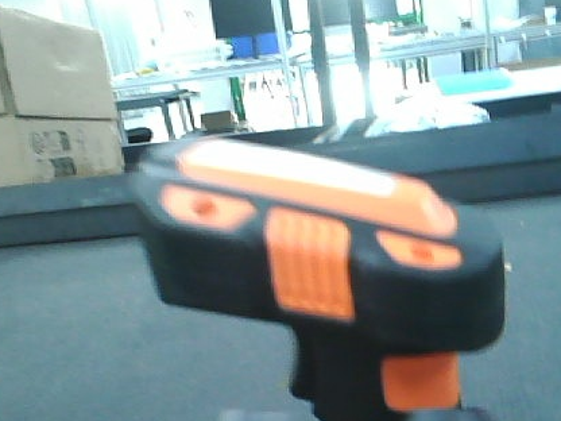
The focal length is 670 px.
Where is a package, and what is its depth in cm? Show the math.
Pixel: (16, 107)
Edges: (0, 8), (20, 182)
Span in pixels = √((20 - 0)² + (182 - 8)²) = 175 px
Real span ≈ 21.6 cm
Depth = focal length · real span / span in pixels = 670 · 21.6 / 175 = 82.7 cm
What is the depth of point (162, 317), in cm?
58.2
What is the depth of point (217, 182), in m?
0.19
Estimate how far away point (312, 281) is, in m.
0.18
